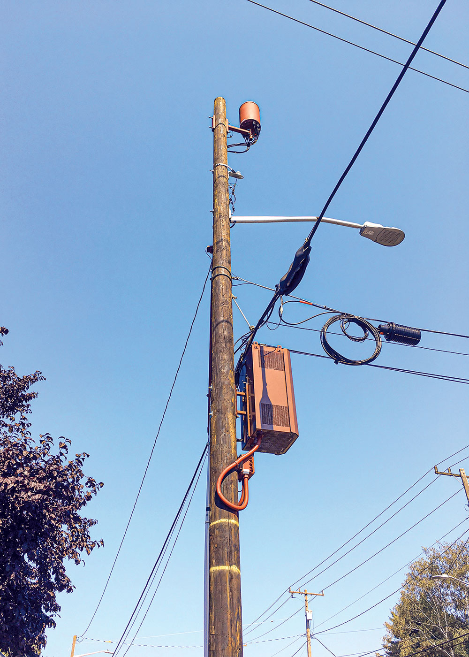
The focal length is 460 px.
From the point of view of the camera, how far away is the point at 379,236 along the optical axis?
6430mm

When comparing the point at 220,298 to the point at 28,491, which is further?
the point at 28,491

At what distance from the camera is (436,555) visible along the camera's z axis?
3650 cm

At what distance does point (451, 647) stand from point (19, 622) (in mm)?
34433

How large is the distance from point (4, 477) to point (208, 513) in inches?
225

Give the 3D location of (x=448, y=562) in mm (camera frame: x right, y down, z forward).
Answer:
(16691, 18227, 36188)

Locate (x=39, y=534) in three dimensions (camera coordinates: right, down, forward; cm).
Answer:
(-381, 403, 907)

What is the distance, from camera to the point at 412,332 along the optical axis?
743 cm

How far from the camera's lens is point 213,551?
3.75 metres

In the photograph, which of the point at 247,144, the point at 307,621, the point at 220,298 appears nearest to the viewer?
the point at 220,298

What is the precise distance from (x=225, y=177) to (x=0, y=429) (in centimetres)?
817

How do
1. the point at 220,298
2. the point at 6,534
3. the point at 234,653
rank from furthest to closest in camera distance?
the point at 6,534 > the point at 220,298 > the point at 234,653

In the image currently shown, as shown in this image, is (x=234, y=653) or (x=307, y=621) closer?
(x=234, y=653)

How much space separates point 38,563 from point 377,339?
7987mm

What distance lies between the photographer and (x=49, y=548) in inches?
380

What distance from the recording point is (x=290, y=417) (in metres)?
5.13

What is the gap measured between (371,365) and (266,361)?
8.74 ft

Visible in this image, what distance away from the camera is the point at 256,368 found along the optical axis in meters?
5.52

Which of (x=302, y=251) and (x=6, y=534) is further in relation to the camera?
(x=6, y=534)

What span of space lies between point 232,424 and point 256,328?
208cm

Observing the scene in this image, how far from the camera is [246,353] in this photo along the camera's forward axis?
5809 millimetres

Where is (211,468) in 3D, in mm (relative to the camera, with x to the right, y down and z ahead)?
(-208, 1273, 4234)

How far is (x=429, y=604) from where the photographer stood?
120 ft
